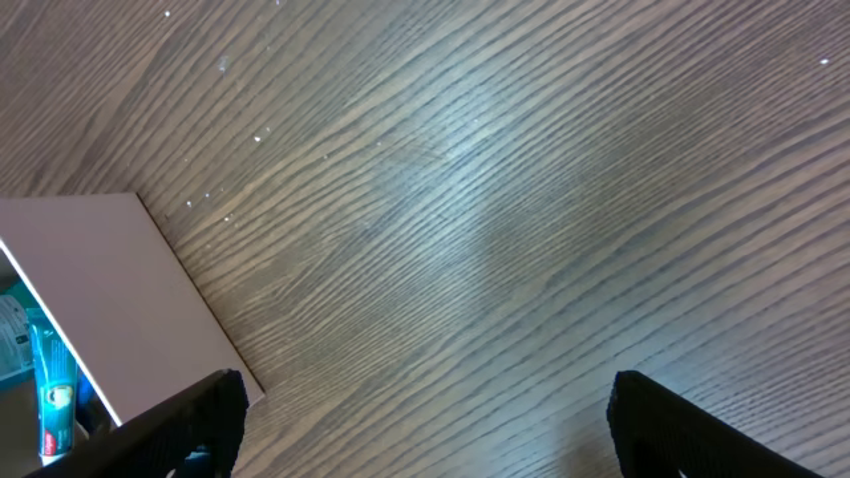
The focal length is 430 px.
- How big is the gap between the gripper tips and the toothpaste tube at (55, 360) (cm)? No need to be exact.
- 34 cm.
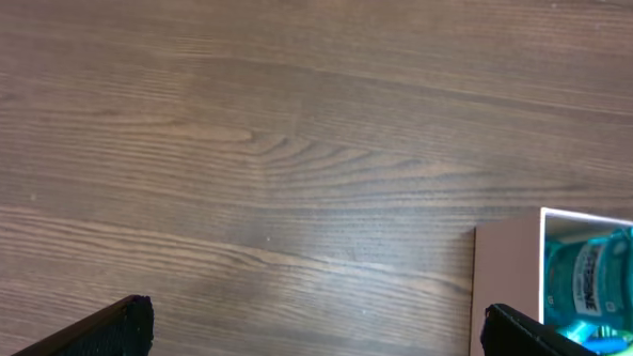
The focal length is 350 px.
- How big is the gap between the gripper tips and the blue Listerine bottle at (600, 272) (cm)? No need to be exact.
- 26 cm.
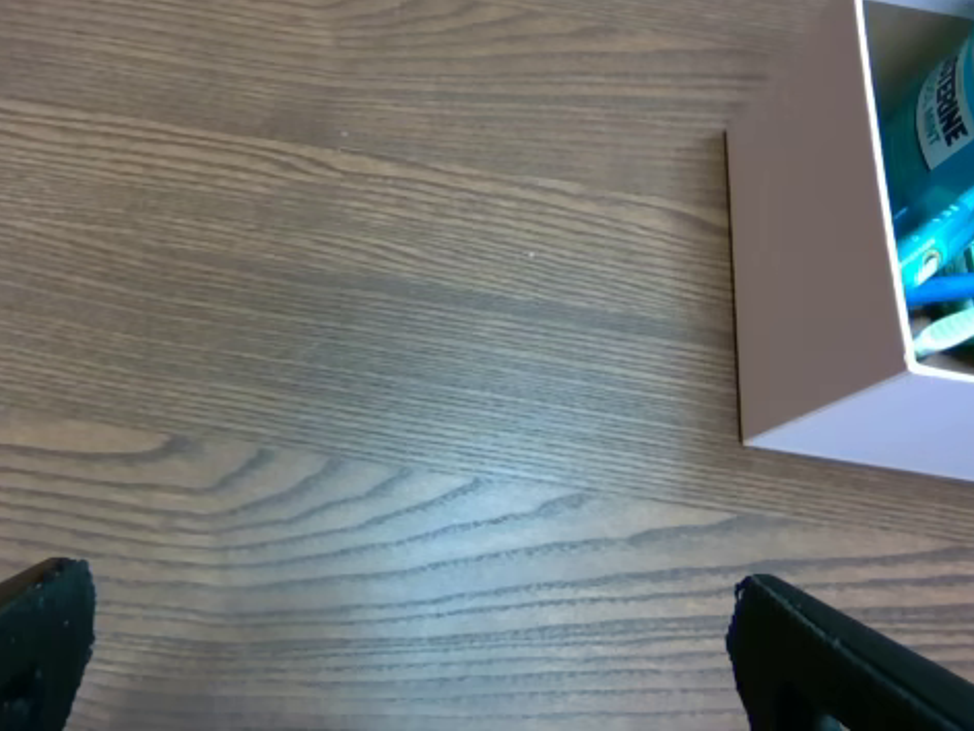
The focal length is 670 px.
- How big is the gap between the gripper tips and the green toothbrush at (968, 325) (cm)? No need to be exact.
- 35 cm.
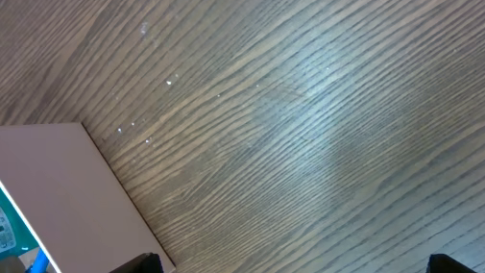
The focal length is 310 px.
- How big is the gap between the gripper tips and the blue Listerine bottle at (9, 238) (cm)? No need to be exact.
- 36 cm.
